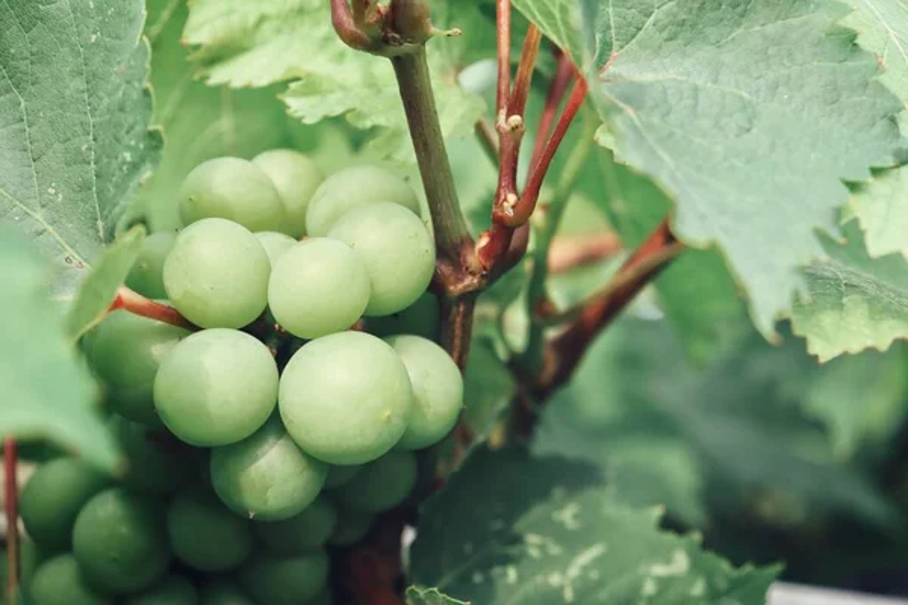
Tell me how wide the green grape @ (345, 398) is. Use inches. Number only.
0.7
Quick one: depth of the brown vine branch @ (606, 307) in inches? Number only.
11.4
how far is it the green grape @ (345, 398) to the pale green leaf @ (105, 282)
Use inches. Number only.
1.3
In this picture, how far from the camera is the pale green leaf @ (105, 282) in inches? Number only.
7.8
